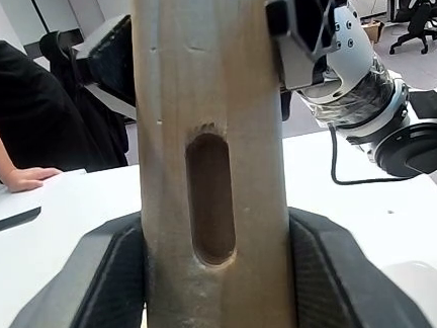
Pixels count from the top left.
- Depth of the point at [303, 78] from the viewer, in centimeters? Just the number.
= 10.5
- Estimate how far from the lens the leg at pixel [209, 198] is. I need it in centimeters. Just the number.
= 8.2
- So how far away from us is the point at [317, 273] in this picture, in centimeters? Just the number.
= 6.6
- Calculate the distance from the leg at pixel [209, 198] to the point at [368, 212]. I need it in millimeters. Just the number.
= 426
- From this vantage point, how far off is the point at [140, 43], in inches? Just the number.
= 3.3
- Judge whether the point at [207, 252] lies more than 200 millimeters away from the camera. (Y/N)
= N
